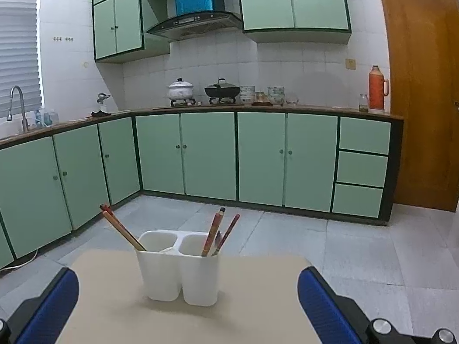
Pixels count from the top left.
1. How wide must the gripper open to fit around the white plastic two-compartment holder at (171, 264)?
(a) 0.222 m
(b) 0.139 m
(b) 0.139 m
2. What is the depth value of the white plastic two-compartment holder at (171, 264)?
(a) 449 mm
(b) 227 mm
(a) 449 mm
